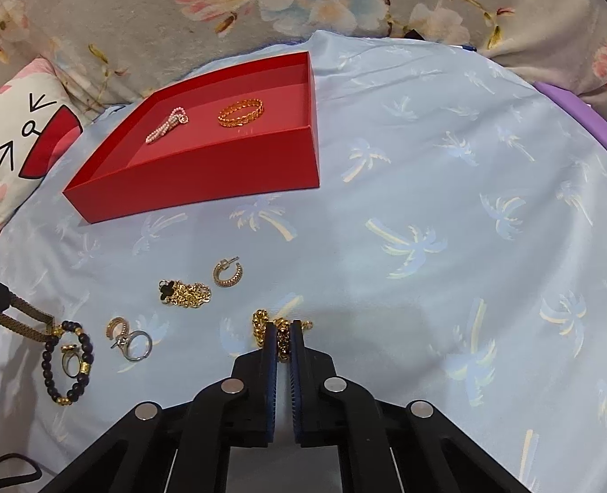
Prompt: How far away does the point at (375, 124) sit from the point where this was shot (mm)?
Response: 246

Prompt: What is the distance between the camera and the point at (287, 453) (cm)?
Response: 9.3

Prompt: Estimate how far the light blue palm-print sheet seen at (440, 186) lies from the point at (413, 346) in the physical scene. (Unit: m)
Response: 0.120

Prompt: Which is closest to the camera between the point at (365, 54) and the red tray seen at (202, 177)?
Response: red tray seen at (202, 177)

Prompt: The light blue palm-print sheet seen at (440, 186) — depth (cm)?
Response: 18.1

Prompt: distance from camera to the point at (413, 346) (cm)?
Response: 11.6

